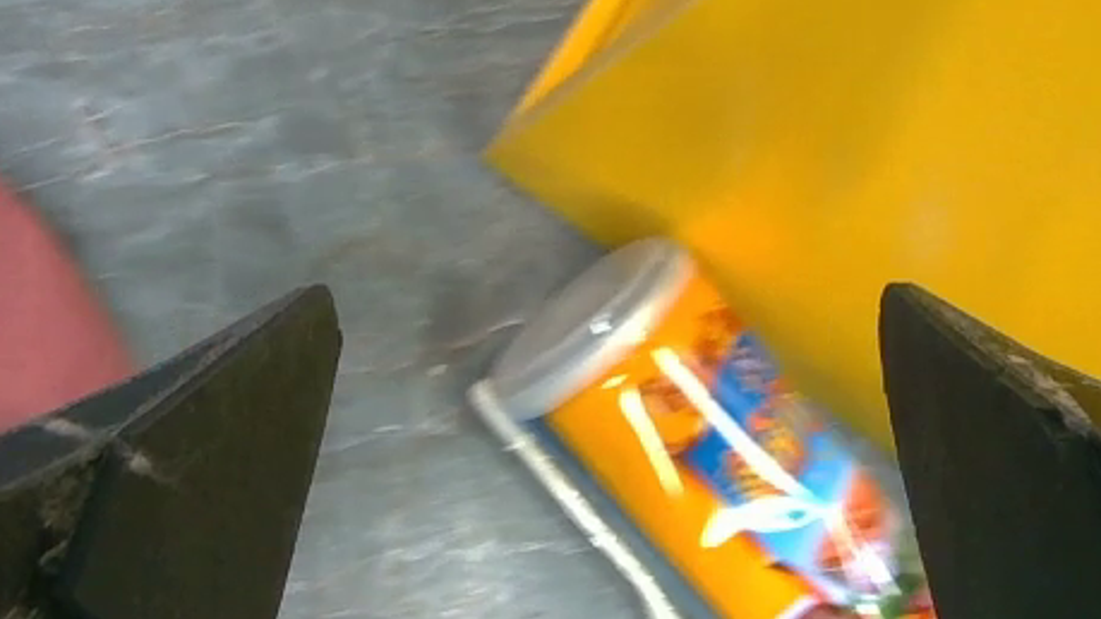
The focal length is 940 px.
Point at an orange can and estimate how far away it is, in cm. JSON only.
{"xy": [754, 519], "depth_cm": 24.0}
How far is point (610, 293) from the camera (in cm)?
24.6
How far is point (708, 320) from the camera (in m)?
0.243
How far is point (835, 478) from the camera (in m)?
0.247
